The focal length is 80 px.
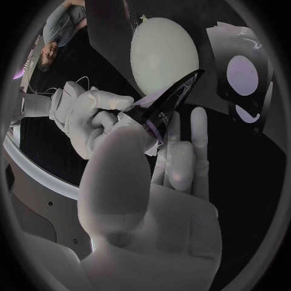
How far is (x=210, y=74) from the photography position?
158mm

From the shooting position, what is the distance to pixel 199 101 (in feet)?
0.89

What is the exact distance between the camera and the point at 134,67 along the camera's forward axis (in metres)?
0.14

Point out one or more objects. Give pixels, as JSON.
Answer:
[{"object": "dark sheet mask", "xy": [169, 100]}]

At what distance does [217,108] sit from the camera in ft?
0.73

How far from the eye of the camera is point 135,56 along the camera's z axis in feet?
0.40

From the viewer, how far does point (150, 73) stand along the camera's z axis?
4.90 inches

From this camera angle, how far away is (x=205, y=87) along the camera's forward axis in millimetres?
203
